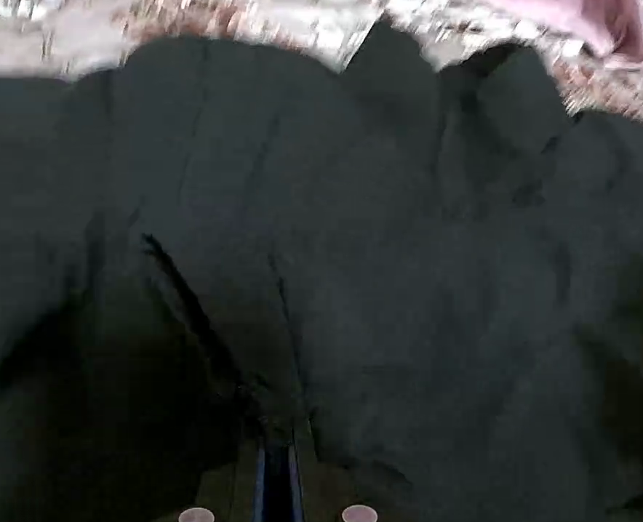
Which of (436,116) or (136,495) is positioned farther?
(436,116)

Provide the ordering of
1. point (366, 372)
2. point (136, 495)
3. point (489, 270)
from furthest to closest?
point (489, 270)
point (366, 372)
point (136, 495)

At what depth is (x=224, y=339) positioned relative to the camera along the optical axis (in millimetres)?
158

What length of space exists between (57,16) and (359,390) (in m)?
0.45

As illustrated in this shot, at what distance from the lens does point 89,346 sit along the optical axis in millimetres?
132

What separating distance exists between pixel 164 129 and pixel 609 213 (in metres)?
0.30

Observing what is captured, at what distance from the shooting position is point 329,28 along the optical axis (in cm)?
41.9

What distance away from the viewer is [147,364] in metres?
0.14

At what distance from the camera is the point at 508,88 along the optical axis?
33.0cm

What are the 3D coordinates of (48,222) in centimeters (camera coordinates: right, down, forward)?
(-10.4, -1.8, 15.1)

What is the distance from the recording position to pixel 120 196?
174 millimetres

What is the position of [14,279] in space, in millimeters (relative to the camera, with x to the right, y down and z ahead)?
(-104, 3, 128)

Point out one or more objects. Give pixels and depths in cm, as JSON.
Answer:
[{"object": "black jacket", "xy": [353, 219], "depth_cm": 24.0}]

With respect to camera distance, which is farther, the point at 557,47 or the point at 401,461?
the point at 557,47

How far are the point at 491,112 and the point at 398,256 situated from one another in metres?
0.18

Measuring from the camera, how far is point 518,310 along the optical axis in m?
0.23

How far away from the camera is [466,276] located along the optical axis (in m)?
0.24

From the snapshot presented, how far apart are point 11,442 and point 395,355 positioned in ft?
0.52
